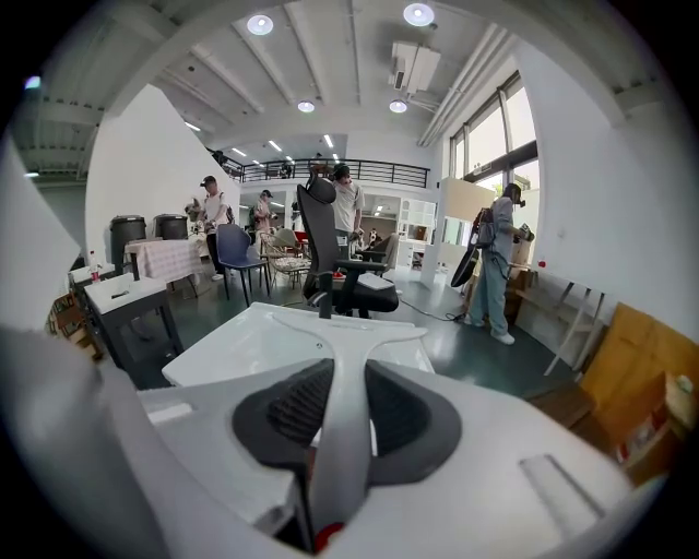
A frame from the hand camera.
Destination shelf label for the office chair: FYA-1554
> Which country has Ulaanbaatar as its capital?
Ulaanbaatar is the capital of Mongolia.
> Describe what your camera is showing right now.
A fisheye view shows a bright, high-ceilinged room with white walls, several people standing around, assorted chairs and tables, and a large window on the right.
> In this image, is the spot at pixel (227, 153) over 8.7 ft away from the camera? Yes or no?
Yes.
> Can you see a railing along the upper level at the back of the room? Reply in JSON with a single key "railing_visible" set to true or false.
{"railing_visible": true}
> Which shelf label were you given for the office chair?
The office chair's shelf label is FYA-1554.
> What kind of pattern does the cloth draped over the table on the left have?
The cloth has a checked pattern.
